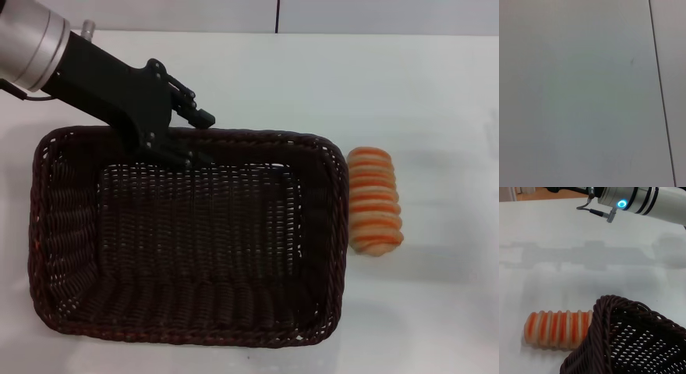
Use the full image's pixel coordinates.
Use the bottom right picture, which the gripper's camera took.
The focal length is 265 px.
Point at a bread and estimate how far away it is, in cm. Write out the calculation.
Position in the image: (555, 328)
Edges: (558, 311), (558, 349)
Span in pixels = 349 − 311 = 38 px
Actual span ≈ 6.6 cm
Distance from the camera = focal length × actual span ÷ span in pixels = 265 × 6.6 ÷ 38 = 46.0 cm
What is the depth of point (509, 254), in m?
0.670
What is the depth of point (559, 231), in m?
0.726
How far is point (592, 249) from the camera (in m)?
0.662
